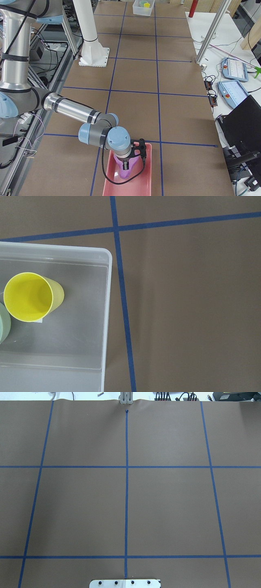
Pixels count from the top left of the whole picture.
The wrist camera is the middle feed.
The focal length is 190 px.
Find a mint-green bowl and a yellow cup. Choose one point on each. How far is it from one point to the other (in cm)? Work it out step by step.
Mint-green bowl: pixel (3, 322), depth ≈ 34.5 cm
Yellow cup: pixel (30, 297), depth ≈ 34.6 cm
Gap across the image ≈ 6.7 cm
Depth gap = 34.6 - 34.5 = 0.1 cm
Total distance = sqrt(gap across the image^2 + depth gap^2) = sqrt(6.7^2 + 0.1^2) = 6.7 cm
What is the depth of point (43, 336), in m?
0.376
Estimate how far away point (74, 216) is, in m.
0.366
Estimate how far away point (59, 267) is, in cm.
37.0
